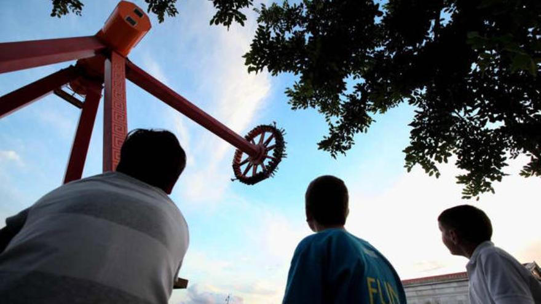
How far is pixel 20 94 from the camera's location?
23.5 feet

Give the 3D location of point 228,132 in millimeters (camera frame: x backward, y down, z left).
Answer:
(-10484, -673, 1488)

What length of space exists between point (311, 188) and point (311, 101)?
372 cm

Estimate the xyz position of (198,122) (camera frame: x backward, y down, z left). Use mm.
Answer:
(-10141, -1008, 2448)

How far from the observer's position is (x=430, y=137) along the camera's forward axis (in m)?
4.06

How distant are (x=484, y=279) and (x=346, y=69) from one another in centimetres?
263

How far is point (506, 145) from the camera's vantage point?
3945mm

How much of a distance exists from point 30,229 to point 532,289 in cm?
285

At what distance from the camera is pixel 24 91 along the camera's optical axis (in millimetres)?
7262

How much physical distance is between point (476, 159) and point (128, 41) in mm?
8308

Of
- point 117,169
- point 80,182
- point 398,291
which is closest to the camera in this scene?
point 80,182

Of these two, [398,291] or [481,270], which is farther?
[481,270]

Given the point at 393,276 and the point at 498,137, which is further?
the point at 498,137

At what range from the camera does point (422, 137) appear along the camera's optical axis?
4070 mm

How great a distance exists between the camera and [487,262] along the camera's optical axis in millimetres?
2143

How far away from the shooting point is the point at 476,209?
8.04 feet

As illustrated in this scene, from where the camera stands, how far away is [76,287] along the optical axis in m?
0.84

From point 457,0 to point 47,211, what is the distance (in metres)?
4.60

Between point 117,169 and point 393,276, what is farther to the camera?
point 393,276

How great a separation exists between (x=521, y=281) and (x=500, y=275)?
0.11 m

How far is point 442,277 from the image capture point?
1453 centimetres

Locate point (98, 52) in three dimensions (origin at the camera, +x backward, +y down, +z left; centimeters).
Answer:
(-779, -261, 451)

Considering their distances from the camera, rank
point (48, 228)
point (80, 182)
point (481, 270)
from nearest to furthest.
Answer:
point (48, 228) < point (80, 182) < point (481, 270)
